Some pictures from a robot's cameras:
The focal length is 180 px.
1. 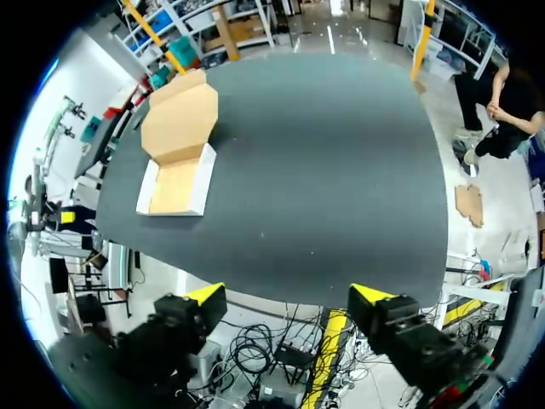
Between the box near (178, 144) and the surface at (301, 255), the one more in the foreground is the surface at (301, 255).
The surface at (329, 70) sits thirty-six centimetres from the camera.
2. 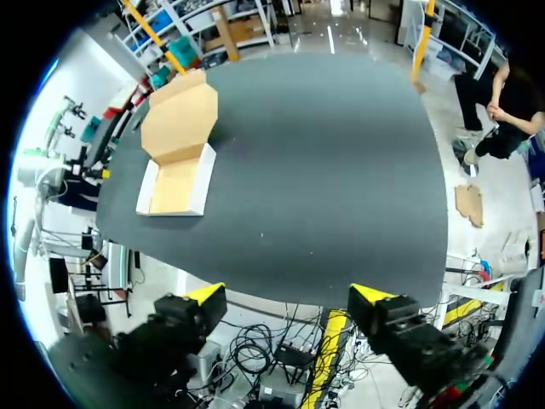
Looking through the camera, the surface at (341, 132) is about thirty-one centimetres away.
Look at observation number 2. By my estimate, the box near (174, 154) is thirty-four centimetres from the camera.
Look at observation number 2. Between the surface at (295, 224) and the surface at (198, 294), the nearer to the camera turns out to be the surface at (198, 294).
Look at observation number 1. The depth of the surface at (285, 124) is thirty-four centimetres.
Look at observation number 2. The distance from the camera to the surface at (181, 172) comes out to thirty-six centimetres.
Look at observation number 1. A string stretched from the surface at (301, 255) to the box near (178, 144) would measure thirty-five centimetres.
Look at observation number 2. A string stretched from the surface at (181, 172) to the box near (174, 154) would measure five centimetres.
